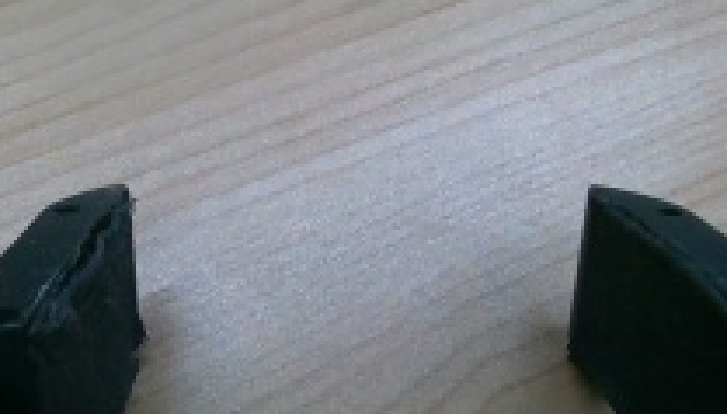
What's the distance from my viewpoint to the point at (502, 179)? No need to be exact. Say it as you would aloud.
twelve centimetres
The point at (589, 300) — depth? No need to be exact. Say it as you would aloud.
nine centimetres
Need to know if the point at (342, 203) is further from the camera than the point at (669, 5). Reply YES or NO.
NO
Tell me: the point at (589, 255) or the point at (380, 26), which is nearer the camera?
the point at (589, 255)
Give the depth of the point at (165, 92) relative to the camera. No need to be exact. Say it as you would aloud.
thirteen centimetres
